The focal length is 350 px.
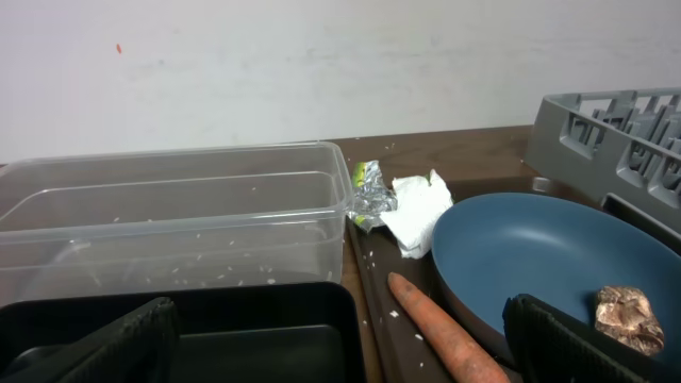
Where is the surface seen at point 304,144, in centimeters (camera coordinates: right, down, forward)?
(-4.0, -5.0, 36.1)

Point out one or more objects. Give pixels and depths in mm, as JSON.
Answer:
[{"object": "carrot", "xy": [442, 330], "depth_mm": 249}]

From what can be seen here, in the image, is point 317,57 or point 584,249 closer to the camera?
point 584,249

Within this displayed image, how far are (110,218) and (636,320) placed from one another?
49.1cm

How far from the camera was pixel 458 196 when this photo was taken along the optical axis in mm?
447

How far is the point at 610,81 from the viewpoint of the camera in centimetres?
65.8

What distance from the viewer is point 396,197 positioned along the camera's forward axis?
14.78 inches

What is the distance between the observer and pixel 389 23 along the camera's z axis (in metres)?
0.54

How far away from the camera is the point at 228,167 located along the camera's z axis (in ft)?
1.18

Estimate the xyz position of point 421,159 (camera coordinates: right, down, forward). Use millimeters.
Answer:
(125, -52, 551)

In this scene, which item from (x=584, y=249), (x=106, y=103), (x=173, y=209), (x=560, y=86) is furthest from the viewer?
(x=560, y=86)

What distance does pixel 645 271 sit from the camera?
0.29 m

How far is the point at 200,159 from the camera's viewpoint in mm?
354

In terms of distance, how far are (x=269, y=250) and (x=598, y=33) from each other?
69.5 centimetres

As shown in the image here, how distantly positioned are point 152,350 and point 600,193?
478 millimetres

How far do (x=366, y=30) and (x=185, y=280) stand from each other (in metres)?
0.45

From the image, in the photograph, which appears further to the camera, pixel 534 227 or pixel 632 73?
pixel 632 73

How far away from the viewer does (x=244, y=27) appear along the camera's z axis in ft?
1.68
